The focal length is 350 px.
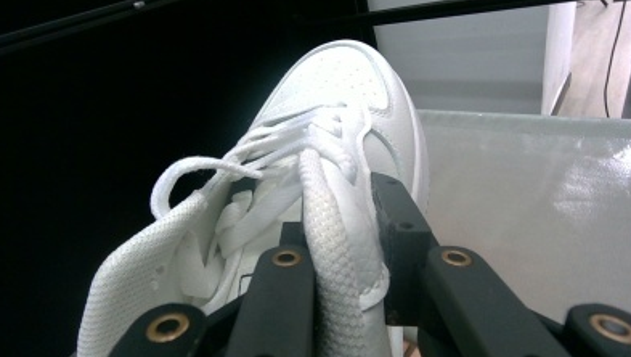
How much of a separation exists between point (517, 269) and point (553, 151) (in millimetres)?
132

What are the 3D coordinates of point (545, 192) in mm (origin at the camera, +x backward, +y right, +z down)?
(-257, 172, 10)

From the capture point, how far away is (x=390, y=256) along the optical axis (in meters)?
0.08

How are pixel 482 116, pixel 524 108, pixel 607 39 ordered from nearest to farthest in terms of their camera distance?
1. pixel 482 116
2. pixel 524 108
3. pixel 607 39

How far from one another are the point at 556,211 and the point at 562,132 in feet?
0.32

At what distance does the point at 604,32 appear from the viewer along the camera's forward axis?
7.975ft

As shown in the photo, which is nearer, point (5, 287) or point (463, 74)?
point (5, 287)

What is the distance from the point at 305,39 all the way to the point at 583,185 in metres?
1.28

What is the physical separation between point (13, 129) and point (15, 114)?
36mm

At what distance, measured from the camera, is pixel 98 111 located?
98.8 cm

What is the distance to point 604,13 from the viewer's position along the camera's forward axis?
106.66 inches

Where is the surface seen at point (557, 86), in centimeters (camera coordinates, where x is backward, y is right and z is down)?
(-172.4, 121.7, -46.4)

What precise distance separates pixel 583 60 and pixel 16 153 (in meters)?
2.85

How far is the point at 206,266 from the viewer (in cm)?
11.8

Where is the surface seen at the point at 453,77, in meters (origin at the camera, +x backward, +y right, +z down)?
(-1.621, 0.646, -0.469)

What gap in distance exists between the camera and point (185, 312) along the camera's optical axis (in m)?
0.06

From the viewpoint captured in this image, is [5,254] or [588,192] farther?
[5,254]

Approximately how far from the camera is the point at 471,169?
11.94 inches

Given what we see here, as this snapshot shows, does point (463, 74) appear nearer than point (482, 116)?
No

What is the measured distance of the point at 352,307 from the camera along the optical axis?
71 mm

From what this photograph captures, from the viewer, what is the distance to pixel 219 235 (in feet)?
0.41

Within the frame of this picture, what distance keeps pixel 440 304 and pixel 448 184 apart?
0.826 ft

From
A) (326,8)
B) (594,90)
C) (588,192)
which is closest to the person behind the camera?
(588,192)
